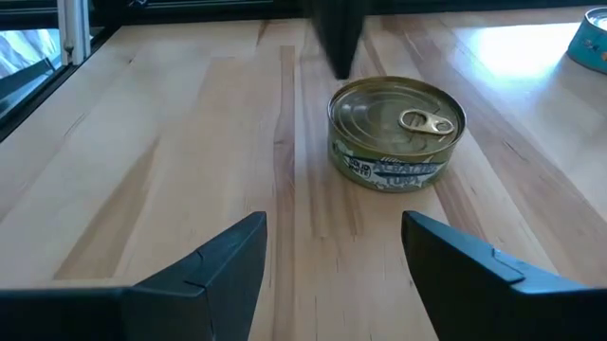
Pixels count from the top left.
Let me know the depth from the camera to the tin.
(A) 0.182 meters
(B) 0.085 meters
A
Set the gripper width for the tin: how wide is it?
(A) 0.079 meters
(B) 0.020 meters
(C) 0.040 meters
A
